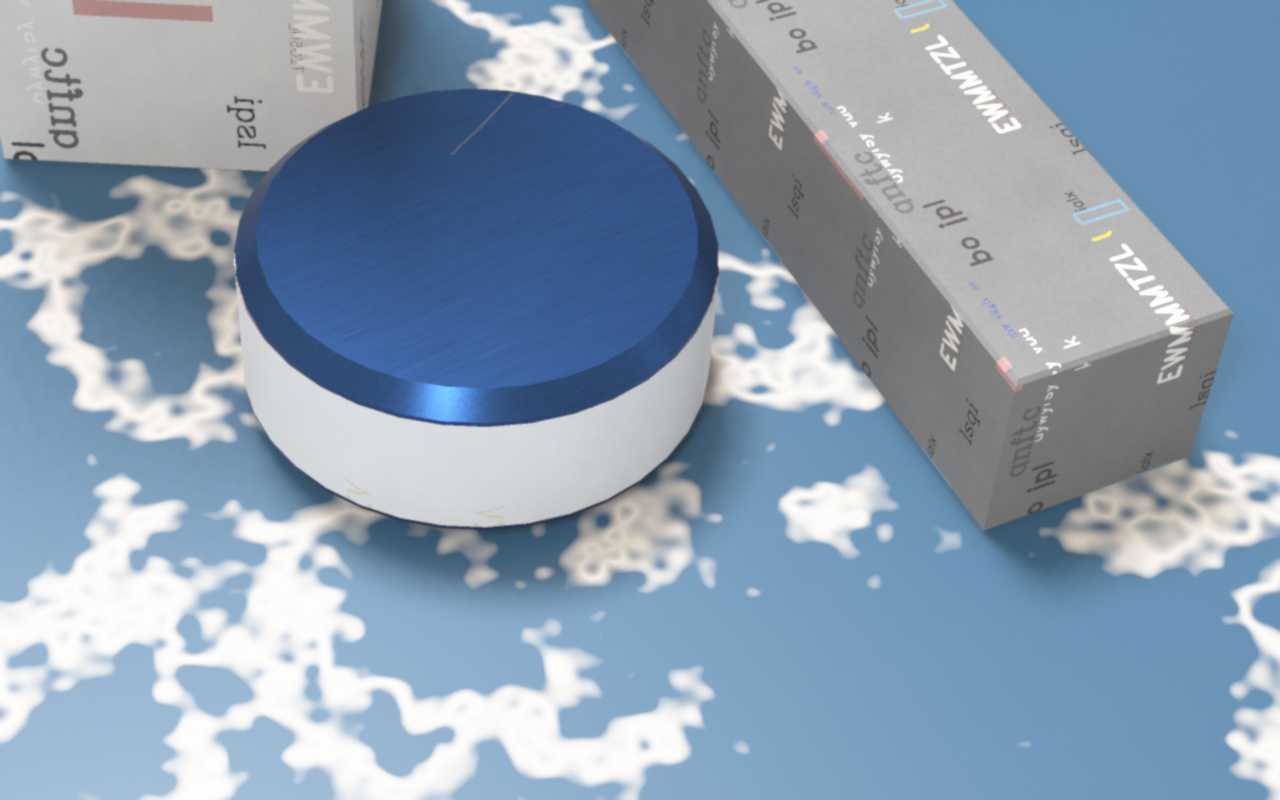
(1) Checking: how far is the can at <476, 308> from my camera right now in inches? Roughly is fine.
Solution: In this image, the depth of the can at <476, 308> is roughly 17 in.
(2) What's the depth to the surface at <418, 241> in inches? Roughly is fine.
Solution: The surface at <418, 241> appears at a camera distance of 18 in.
(3) Give me the direct distance from the can at <476, 308> to the surface at <858, 114>. (in inches) Roughly is fine.
Solution: The 3D distance between the can at <476, 308> and the surface at <858, 114> comes to 3 in.
(4) How far is it from the surface at <1076, 775> over to the surface at <154, 338> in inches? Roughly is fine.
Solution: The distance from the surface at <1076, 775> to the surface at <154, 338> is 7 in.
(5) How far away from the viewer does the surface at <931, 334> sit in inches? Roughly is fine.
Solution: The surface at <931, 334> lies at roughly 18 in from the camera.
(6) I want to know how far the surface at <858, 114> is from the camera. (in inches) Roughly is fine.
Solution: Judging by eye, the surface at <858, 114> is 19 in from the camera.
(7) Say the depth of the surface at <154, 338>. (in inches) Roughly is fine.
Solution: The distance from the camera to the surface at <154, 338> is 19 in.
